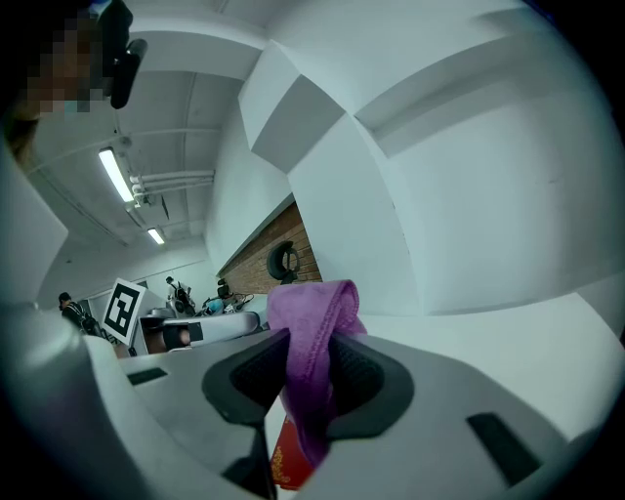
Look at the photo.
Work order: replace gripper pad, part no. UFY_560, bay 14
How far off is the surface at (194, 183) from whoever took this picture, in centimetres?
Its depth is about 185.6 centimetres.
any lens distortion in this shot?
yes, strong fisheye distortion
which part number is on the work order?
UFY_560
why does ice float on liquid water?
Ice is less dense than liquid water because its molecules are spaced further apart in the crystal.
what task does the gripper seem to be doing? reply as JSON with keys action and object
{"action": "holding", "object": "purple cloth"}
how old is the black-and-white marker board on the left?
can't tell from the photo
I need to know which of the surface at (264, 130) and the cloth at (314, 302) is farther from the camera.
Looks like the surface at (264, 130).
